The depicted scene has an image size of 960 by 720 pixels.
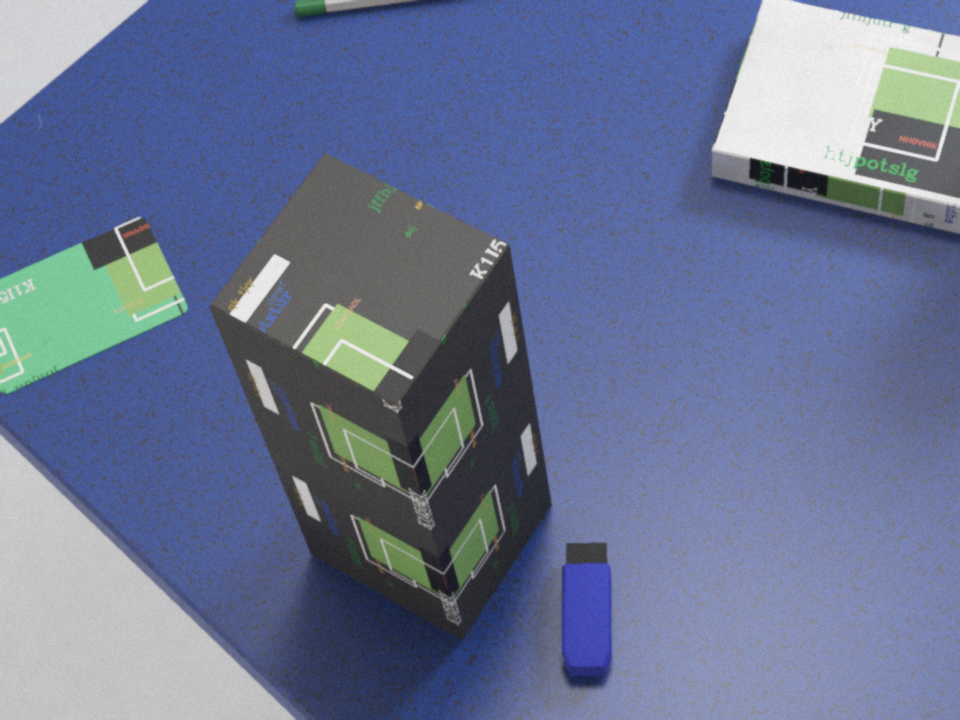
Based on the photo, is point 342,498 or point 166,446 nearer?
point 342,498

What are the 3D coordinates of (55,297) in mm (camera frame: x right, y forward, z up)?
(-182, 977, 27)

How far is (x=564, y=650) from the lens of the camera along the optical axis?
86.7 cm

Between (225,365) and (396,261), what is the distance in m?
0.242

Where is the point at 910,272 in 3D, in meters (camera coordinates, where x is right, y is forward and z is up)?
(0.179, 0.945, 0.036)

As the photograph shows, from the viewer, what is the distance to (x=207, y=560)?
0.914 metres

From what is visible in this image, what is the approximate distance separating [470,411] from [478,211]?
22.3cm

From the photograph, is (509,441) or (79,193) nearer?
(509,441)

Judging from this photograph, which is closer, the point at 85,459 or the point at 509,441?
the point at 509,441

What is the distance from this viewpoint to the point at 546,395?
0.934 m

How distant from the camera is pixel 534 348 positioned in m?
0.945

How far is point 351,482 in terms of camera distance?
799 millimetres

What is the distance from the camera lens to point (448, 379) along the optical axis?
73.7cm

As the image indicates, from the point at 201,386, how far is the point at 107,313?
5.6cm

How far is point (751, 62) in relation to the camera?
3.198ft

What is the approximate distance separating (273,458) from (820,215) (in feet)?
0.898

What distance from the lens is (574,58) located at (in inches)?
39.79
